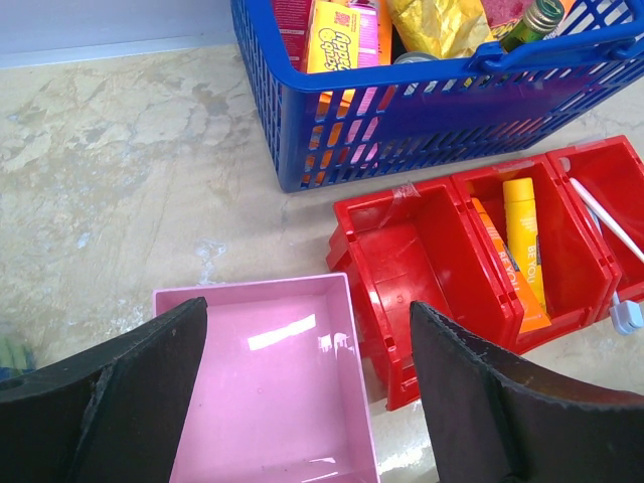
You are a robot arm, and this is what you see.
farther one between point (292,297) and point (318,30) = Point (292,297)
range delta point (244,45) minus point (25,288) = 2.7in
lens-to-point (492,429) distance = 3.0in
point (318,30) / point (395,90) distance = 3.9in
